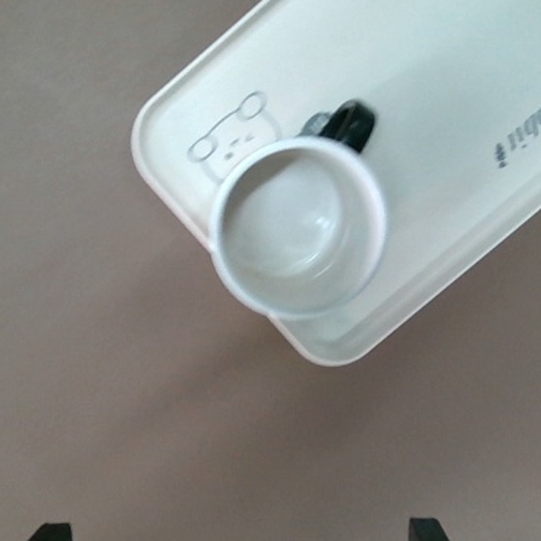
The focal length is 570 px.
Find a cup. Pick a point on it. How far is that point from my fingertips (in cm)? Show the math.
Where the fingertips would meet: pixel (244, 533), depth: about 16.4 cm
Cup: pixel (299, 210), depth: about 38.3 cm
Ahead = object depth - fingertip depth = 38.3 - 16.4 = 21.9 cm
Right of the fingertips: about 2.3 cm
Down from the fingertips: about -13.5 cm
Distance = sqrt(ahead^2 + right^2 + down^2) = sqrt(21.9^2 + 2.3^2 + (-13.5)^2) = 25.8 cm
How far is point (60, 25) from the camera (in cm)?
33.3
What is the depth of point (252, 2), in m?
0.346
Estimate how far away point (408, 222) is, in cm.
39.7
